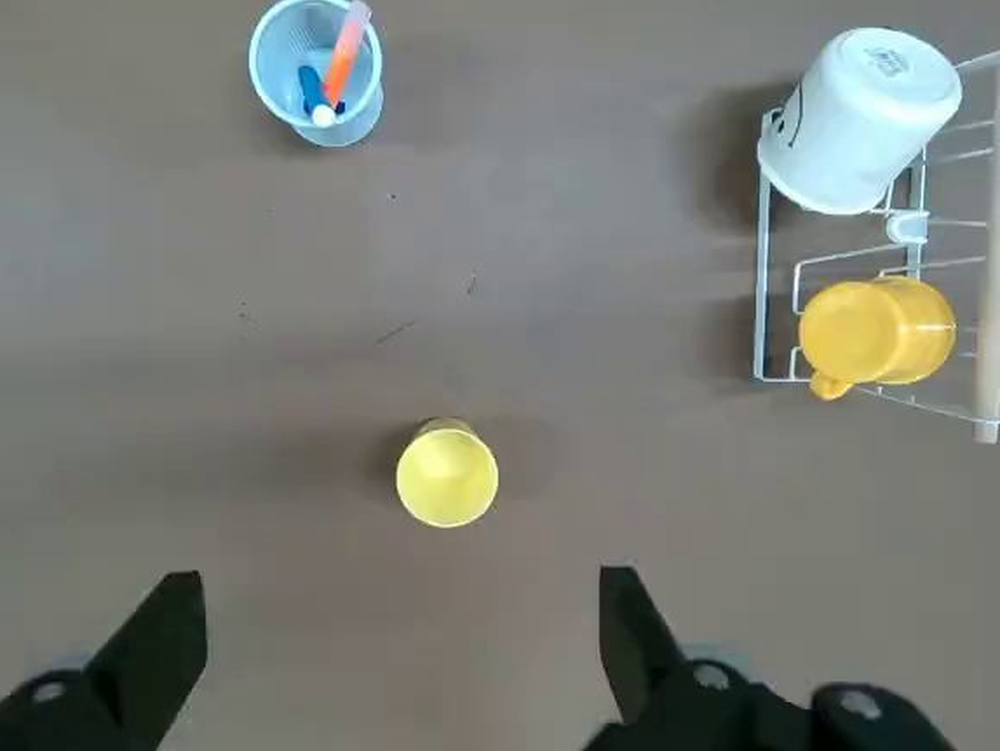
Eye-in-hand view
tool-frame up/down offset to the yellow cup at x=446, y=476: down by 10.0 cm
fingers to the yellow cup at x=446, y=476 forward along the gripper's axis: 36.8 cm
